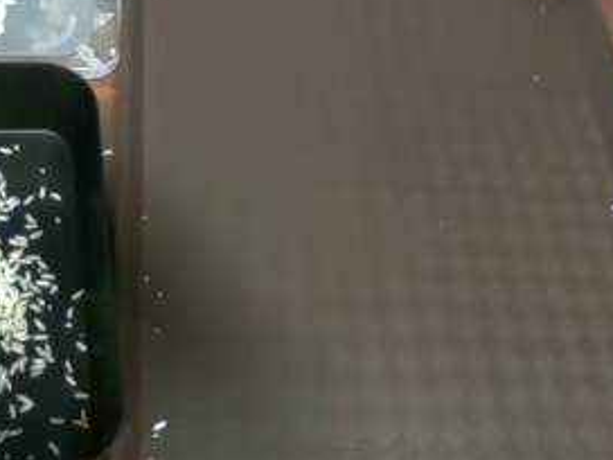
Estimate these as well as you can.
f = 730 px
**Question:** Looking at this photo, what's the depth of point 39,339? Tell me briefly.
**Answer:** Roughly 12.0 inches.

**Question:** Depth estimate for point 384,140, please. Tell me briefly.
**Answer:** It's roughly 16.4 inches from the lens.

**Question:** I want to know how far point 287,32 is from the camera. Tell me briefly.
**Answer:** That's 17.0 inches.

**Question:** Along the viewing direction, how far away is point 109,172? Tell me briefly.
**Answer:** About 13.9 inches.

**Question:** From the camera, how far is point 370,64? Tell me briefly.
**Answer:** The depth is 17.3 inches.

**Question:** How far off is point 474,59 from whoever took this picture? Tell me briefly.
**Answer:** Roughly 18.4 inches.

